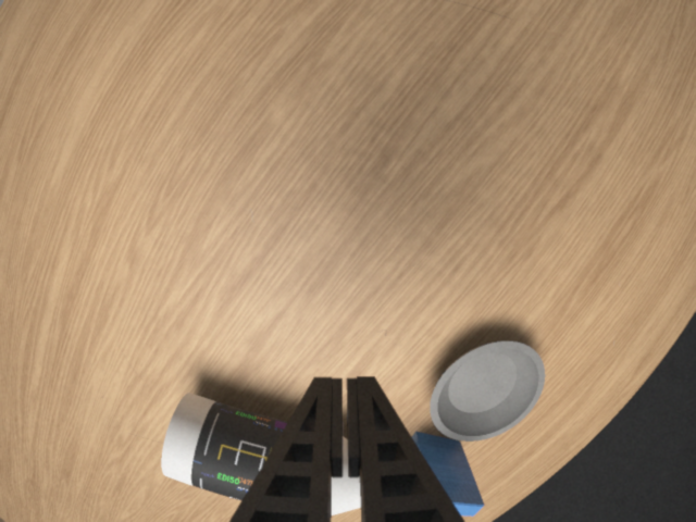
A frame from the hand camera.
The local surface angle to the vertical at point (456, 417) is 42°.
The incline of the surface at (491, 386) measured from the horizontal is 0°.
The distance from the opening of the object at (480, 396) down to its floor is 0.4 inches.
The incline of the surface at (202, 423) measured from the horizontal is 72°.
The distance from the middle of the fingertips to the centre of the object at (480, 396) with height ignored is 3.6 inches.
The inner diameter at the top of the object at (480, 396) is 2.2 inches.
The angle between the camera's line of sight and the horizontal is 74°.
